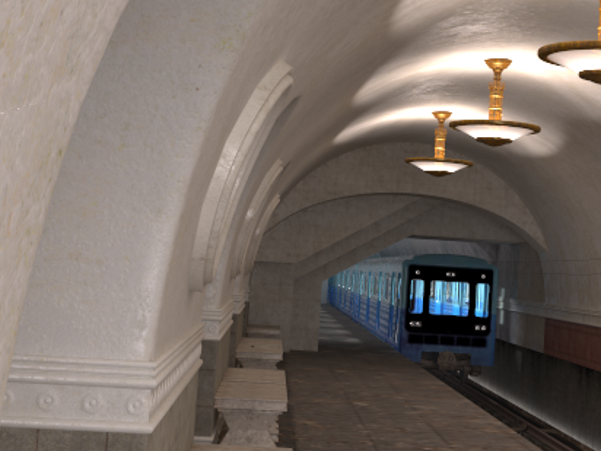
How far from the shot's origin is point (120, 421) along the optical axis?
4870 mm

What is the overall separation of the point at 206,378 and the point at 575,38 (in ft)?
15.8

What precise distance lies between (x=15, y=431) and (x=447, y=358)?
2416 cm

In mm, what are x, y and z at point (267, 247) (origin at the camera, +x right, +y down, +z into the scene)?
(-602, 398, 24348)

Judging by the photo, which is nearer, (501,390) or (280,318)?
(280,318)

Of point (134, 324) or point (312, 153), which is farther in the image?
point (312, 153)

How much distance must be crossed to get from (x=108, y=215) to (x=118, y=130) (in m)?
0.32

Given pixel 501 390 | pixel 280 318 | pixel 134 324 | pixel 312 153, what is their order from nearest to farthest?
pixel 134 324
pixel 312 153
pixel 280 318
pixel 501 390

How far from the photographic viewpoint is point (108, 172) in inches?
190

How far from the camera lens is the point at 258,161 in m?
10.5

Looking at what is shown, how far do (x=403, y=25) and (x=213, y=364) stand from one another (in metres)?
3.19

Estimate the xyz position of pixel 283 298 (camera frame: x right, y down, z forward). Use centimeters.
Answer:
(-31, 139, 2507)

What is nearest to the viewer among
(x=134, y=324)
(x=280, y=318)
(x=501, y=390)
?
(x=134, y=324)

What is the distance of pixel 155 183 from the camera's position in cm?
484

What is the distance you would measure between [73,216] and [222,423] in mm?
8544

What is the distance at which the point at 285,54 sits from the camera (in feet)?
21.1

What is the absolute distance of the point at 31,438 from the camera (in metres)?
4.86

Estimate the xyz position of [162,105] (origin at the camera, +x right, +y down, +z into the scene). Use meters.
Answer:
(-0.50, -0.44, 4.74)

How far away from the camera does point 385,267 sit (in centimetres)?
3310

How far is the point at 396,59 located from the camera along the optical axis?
12.4 meters

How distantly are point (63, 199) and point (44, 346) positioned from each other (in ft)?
1.79

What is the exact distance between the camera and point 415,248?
4504 cm
